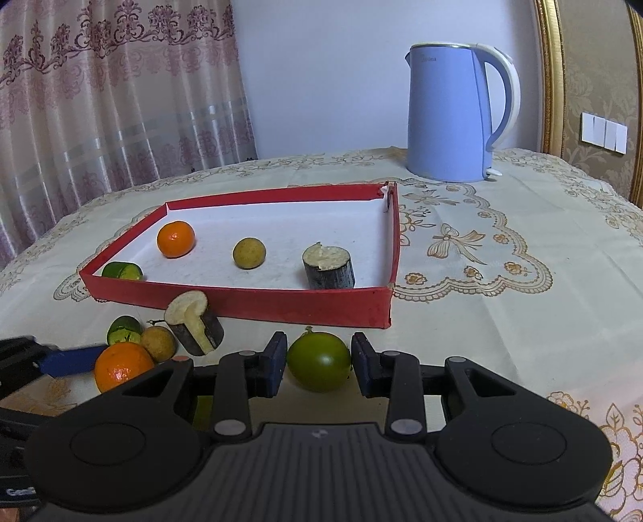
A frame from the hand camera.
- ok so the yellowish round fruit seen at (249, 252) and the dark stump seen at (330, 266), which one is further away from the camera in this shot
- the yellowish round fruit
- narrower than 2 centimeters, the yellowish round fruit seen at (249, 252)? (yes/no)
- no
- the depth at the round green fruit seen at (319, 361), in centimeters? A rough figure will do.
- 13 centimeters
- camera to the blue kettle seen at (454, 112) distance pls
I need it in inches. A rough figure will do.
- 15 inches
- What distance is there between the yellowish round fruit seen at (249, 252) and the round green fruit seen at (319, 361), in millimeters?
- 160 millimeters
